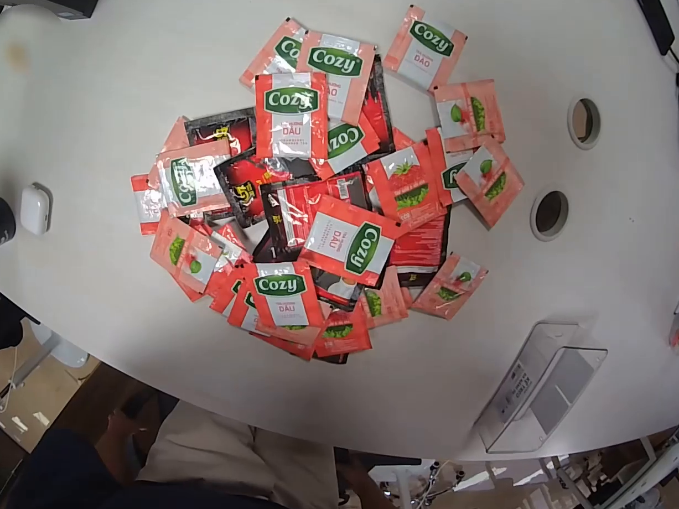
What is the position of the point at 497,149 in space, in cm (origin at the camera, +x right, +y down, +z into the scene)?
(16.8, -10.2, 31.6)

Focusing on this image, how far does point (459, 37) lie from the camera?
27.3 cm

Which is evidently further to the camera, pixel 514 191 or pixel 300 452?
pixel 300 452

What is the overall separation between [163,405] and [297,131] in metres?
0.907

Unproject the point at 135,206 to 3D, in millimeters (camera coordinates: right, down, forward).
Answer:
(-212, -45, 308)

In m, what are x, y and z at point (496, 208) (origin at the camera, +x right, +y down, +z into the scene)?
(0.170, -0.044, 0.338)

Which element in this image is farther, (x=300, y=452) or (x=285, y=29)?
(x=300, y=452)

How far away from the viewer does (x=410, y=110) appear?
31.2 centimetres

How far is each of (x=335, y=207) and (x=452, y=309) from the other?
0.192 meters

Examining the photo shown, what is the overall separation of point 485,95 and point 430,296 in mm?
218

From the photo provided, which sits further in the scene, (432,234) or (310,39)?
(432,234)

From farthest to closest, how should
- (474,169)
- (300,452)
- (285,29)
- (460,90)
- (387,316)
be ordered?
1. (300,452)
2. (387,316)
3. (474,169)
4. (460,90)
5. (285,29)

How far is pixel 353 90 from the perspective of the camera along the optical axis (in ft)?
0.892

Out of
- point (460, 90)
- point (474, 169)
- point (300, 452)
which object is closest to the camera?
point (460, 90)

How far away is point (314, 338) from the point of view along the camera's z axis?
0.360 m

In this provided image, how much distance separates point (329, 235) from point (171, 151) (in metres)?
0.170

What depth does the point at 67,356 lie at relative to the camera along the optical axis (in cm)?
118.0

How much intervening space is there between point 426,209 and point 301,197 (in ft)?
0.399

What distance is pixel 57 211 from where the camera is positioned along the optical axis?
30.2 centimetres

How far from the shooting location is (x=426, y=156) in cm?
31.0

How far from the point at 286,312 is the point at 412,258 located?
0.138 metres

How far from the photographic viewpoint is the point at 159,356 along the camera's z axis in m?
0.385

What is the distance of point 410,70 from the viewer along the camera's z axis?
0.922 feet
